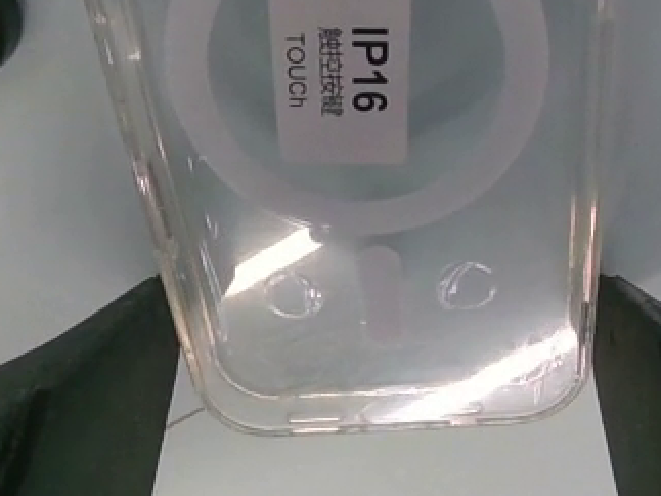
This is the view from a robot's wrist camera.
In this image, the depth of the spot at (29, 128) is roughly 5 inches.
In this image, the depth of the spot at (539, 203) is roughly 5 inches.
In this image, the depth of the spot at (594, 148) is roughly 5 inches.
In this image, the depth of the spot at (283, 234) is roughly 5 inches.
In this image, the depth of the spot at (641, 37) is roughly 5 inches.
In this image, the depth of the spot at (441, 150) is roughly 5 inches.
